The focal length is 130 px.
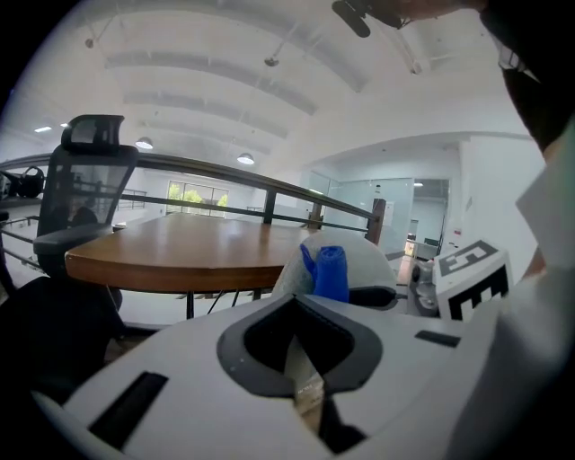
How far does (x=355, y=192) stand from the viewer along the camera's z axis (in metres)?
4.044

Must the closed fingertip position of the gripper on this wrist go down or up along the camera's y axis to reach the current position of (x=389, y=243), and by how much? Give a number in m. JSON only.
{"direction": "down", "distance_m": 0.315}

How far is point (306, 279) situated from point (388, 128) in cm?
250.6

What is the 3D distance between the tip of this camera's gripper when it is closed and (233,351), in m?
0.072

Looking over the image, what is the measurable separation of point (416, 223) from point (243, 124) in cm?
774.9

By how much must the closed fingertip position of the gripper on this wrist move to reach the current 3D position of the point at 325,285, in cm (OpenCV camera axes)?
(2.9, 0.4, 2.2)

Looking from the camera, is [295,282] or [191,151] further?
[191,151]

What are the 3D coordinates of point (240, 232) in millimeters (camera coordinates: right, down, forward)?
(-143, 7, 383)

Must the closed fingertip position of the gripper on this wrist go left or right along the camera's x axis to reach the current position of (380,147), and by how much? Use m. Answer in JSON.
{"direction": "right", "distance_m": 1.462}

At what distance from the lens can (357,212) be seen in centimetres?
135.9

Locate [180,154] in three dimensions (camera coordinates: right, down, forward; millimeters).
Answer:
(-4566, -3178, 4341)

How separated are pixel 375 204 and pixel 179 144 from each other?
6.599 metres

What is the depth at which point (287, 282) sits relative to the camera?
0.138 meters

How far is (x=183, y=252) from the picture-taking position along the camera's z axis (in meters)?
0.149

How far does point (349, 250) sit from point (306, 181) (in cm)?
390.1

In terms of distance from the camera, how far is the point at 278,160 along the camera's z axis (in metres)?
4.472

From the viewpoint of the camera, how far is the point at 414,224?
4.740m

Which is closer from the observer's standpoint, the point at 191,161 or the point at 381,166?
the point at 191,161

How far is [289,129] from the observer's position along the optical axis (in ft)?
12.500

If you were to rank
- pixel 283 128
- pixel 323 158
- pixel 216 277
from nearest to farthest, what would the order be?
pixel 216 277 < pixel 323 158 < pixel 283 128

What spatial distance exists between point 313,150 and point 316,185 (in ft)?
4.613

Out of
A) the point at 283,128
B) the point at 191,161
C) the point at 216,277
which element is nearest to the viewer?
the point at 216,277

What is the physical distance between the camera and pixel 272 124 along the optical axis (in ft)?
11.812

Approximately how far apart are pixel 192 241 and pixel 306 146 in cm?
374.9

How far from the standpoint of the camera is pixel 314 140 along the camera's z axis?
294.5cm

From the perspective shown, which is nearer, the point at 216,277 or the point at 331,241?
the point at 216,277

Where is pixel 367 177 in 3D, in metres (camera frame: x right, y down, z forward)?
(2.362, -1.581, 3.613)
